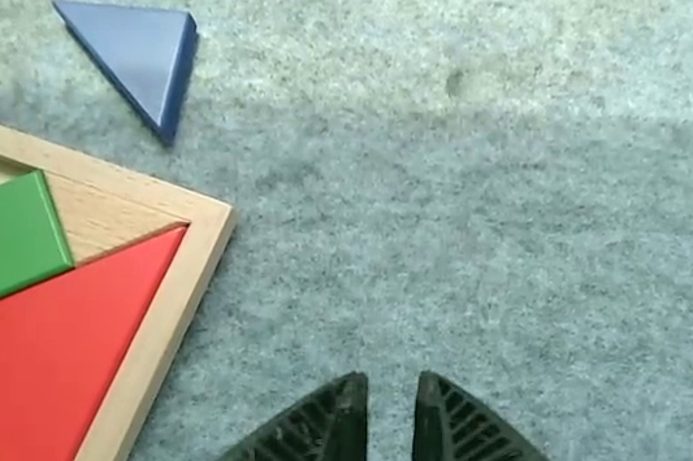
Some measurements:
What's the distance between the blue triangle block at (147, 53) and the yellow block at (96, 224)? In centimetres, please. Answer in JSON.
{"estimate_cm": 6.1}
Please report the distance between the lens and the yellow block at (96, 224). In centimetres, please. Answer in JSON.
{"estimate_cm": 17.3}
